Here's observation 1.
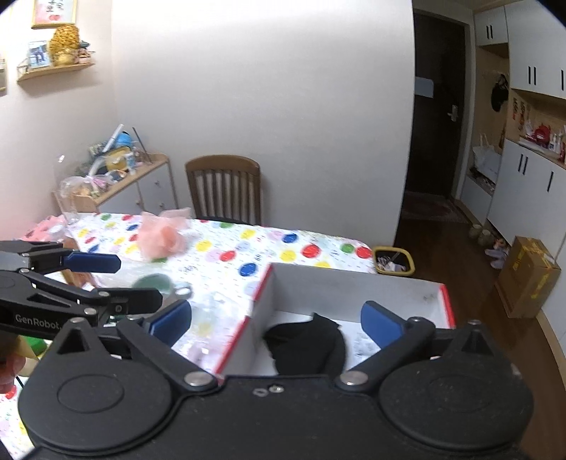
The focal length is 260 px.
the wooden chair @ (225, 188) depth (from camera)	137.3 centimetres
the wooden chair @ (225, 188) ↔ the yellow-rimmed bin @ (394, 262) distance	100.3 centimetres
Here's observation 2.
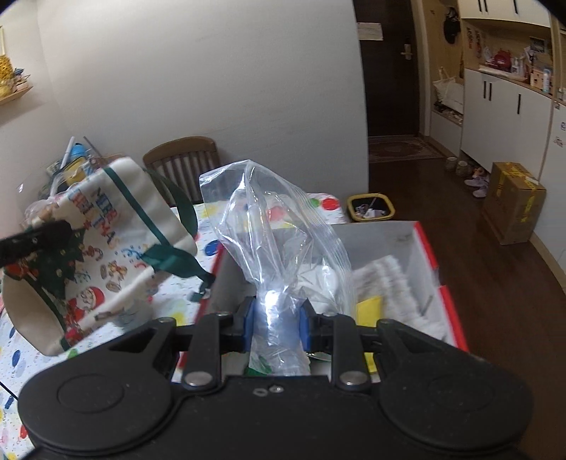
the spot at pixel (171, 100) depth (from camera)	105.7 centimetres
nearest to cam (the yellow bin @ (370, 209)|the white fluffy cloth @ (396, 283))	the white fluffy cloth
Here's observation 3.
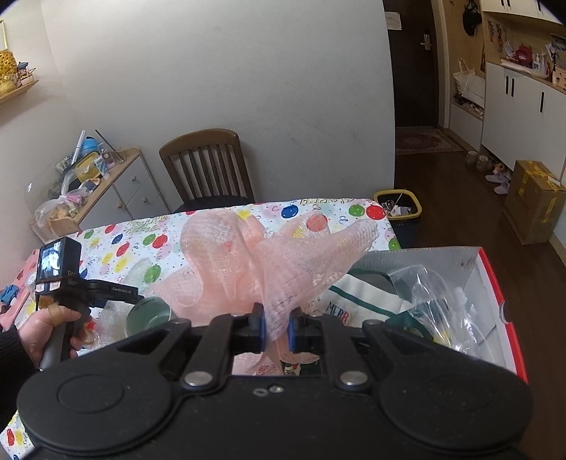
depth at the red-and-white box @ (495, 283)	22.5 centimetres
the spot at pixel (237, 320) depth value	9.7 centimetres
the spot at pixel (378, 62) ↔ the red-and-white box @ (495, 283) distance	105.2 centimetres
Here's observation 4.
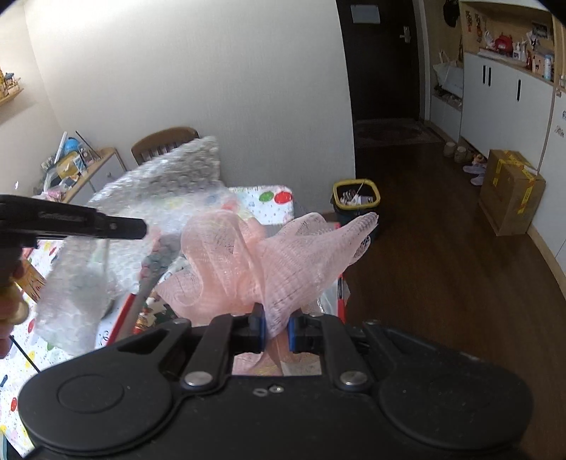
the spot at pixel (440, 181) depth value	166.2 centimetres
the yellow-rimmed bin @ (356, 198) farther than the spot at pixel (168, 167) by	110.6 centimetres
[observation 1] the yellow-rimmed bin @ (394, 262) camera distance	134.0 centimetres
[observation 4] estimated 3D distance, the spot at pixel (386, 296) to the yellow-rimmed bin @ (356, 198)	51.1 centimetres
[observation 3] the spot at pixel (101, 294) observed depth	30.2 centimetres
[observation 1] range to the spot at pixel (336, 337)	36.0 centimetres
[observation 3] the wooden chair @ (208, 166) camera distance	124.0 centimetres
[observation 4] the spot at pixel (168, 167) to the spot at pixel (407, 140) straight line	252.8 centimetres
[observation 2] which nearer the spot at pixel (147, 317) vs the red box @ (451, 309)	the red box @ (451, 309)
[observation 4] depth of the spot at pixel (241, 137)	122.2 centimetres
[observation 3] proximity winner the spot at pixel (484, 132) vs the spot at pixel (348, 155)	the spot at pixel (348, 155)
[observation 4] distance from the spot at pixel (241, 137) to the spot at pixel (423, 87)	222.0 centimetres
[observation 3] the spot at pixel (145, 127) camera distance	111.1 centimetres
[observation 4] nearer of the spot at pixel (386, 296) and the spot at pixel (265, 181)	the spot at pixel (386, 296)
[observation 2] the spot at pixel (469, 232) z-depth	137.9 centimetres
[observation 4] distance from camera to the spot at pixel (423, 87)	210.3 centimetres
